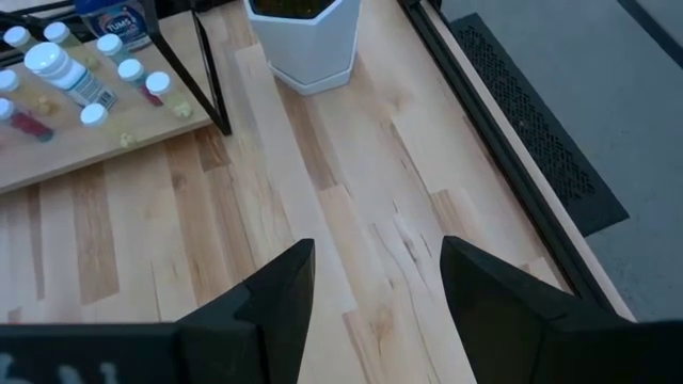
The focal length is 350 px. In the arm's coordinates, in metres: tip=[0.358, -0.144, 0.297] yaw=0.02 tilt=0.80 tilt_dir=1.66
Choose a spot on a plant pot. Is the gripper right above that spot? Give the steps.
Plant pot: at (310, 44)
Spot straight below the gripper: (375, 327)
Offset right in the image ≈ -0.066 m
Offset up in the image ≈ 0.291 m
Image right, in the arm's axes = (cos(yaw), sin(yaw)) = (cos(0.02), sin(0.02)) = (1.000, 0.020)
Image up, in the arm's axes = (-sin(yaw), cos(yaw)) = (-0.020, 1.000)
Move = offset right × image right + offset up × image up = -0.066 × (1.000, 0.020) + 0.291 × (-0.020, 1.000) = (-0.072, 0.290) m
Goal = tip + move = (0.358, -0.144) + (-0.072, 0.290) = (0.286, 0.146) m
Length of the move = √((-0.072)² + 0.290²) = 0.299 m
Lined up (within 0.02 m)? 0.299 ≥ 0.02, so no
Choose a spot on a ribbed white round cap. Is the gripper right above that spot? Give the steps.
Ribbed white round cap: at (131, 69)
Spot straight below the gripper: (375, 327)
Offset right in the image ≈ -0.269 m
Offset up in the image ≈ 0.262 m
Image right, in the arm's axes = (cos(yaw), sin(yaw)) = (cos(0.02), sin(0.02)) = (1.000, 0.020)
Image up, in the arm's axes = (-sin(yaw), cos(yaw)) = (-0.020, 1.000)
Move = offset right × image right + offset up × image up = -0.269 × (1.000, 0.020) + 0.262 × (-0.020, 1.000) = (-0.274, 0.257) m
Goal = tip + move = (0.358, -0.144) + (-0.274, 0.257) = (0.084, 0.113) m
Length of the move = √((-0.274)² + 0.257²) = 0.376 m
Lined up (within 0.02 m)? 0.376 ≥ 0.02, so no
